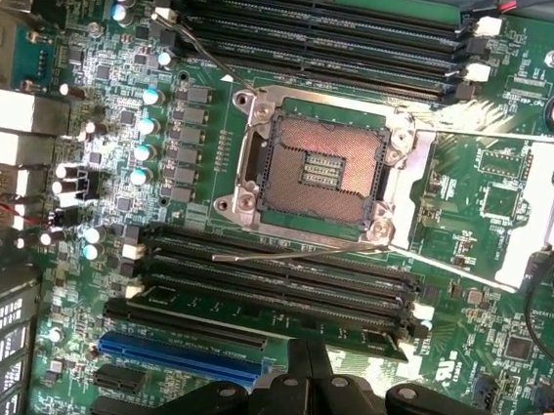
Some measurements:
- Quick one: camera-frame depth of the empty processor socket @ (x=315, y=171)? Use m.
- About 0.200 m.
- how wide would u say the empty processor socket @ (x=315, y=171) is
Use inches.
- Best guess: 1.9 in.
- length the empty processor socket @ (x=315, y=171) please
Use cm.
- It comes to about 7.1 cm.
